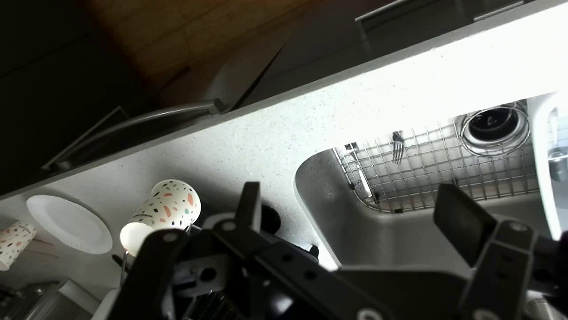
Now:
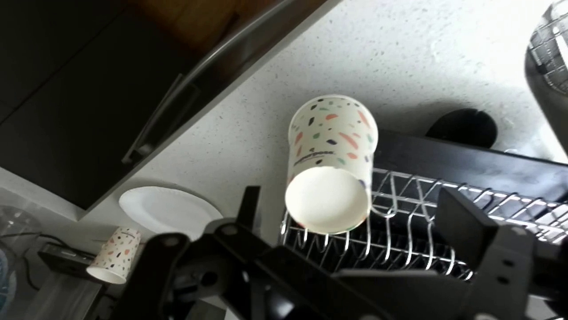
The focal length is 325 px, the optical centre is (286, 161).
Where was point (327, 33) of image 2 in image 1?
[192, 142]
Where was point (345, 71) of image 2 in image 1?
[202, 164]
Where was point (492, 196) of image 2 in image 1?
hidden
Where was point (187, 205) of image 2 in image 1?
[84, 217]
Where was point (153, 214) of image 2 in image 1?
[53, 217]
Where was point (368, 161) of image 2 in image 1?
[174, 224]
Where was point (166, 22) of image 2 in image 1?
[126, 51]
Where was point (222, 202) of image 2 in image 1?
[110, 222]
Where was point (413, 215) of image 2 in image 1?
hidden
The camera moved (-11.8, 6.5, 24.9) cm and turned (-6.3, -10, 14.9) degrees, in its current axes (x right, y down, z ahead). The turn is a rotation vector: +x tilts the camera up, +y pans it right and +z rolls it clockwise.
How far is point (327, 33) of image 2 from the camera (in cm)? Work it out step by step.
Match in image 1: (192, 142)
Lens distortion: small
Without the rotation = (192, 142) rotated by (6.3, 10, -14.9) degrees = (244, 124)
Parallax in y = 124 - 33 = 91 px
Pixels from centre = 124 - 161 = -37 px
Depth = (focal length * move down - pixels from centre * move ahead) / parallax = (325 * 6.5 - (-37) * 24.9) / 91 = (2112.5 - (-921.3)) / 91 = 3033.8 / 91 = 33.3 cm
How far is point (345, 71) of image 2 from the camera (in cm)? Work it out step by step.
Match in image 1: (202, 164)
Lens distortion: small
Without the rotation = (202, 164) rotated by (6.3, 10, -14.9) degrees = (259, 143)
Parallax in x = 259 - 345 = -86 px
Pixels from centre = 259 - 286 = -27 px
Depth = (focal length * move right - pixels from centre * move ahead) / parallax = (325 * (-11.8) - (-27) * 24.9) / (-86) = (-3835 - (-672.3)) / (-86) = -3162.7 / (-86) = 36.8 cm
